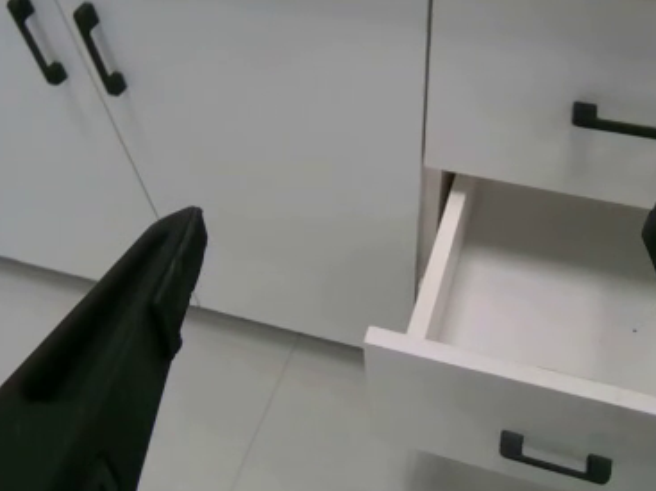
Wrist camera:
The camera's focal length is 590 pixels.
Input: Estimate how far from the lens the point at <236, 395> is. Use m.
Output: Approximately 1.036 meters.
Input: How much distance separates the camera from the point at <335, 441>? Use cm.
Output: Around 96.6 centimeters.
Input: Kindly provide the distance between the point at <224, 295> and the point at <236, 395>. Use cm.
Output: 18.8 centimeters
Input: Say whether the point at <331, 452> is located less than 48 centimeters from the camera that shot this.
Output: no
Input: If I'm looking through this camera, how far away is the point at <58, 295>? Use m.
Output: It's about 1.207 meters away.
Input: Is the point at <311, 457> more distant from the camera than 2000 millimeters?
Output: no
